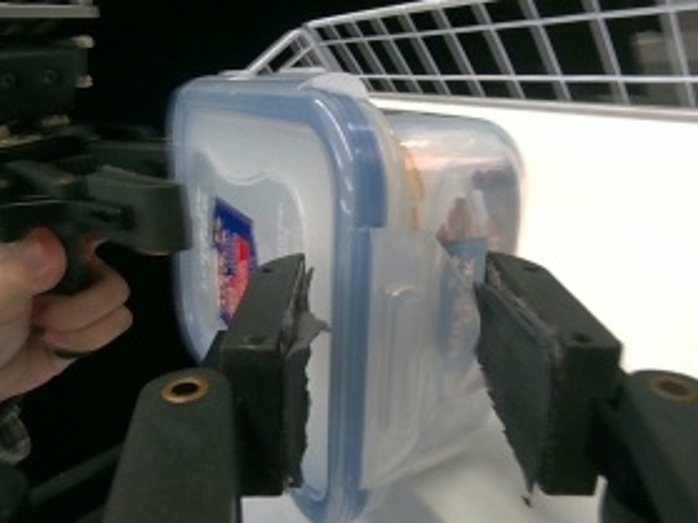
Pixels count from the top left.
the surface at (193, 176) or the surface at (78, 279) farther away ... the surface at (78, 279)
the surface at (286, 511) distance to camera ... 41.2 cm
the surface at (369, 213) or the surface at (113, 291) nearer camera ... the surface at (369, 213)
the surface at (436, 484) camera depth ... 34.5 cm
